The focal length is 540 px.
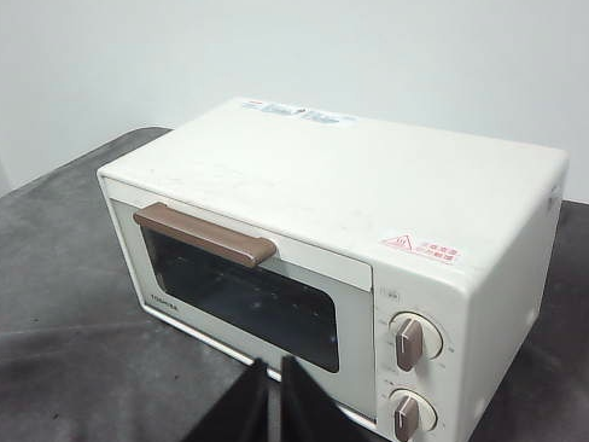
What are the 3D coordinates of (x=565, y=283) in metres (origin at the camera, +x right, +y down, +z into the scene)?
(0.300, 0.069, 0.618)

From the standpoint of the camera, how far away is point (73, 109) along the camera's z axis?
1.257 metres

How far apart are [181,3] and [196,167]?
56.0cm

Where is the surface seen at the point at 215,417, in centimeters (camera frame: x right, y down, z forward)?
(-1.3, 3.4, 9.1)

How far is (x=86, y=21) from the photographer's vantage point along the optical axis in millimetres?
1074

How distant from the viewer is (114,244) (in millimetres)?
767

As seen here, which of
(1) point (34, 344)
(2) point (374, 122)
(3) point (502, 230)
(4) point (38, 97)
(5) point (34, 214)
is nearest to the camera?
(3) point (502, 230)

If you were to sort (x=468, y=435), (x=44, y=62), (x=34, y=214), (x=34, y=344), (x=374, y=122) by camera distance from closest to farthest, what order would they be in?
1. (x=468, y=435)
2. (x=374, y=122)
3. (x=34, y=344)
4. (x=34, y=214)
5. (x=44, y=62)

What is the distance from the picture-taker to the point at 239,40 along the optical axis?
90.5 centimetres

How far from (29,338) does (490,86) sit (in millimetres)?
653

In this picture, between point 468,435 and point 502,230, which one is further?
point 468,435

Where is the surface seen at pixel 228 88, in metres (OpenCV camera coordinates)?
(-0.117, -0.234, 0.973)

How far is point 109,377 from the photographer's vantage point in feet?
1.806

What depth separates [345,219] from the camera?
1.270 ft

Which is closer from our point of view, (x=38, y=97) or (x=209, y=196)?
(x=209, y=196)

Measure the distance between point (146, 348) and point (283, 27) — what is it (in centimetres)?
53.0

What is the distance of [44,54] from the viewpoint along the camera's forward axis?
1.206 meters

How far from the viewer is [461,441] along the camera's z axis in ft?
1.341

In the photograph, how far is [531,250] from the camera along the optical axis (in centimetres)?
41.1

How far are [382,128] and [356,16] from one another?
0.332 m

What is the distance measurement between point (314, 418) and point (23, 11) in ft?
4.301

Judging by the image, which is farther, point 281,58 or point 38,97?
point 38,97

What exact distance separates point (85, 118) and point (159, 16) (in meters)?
0.396
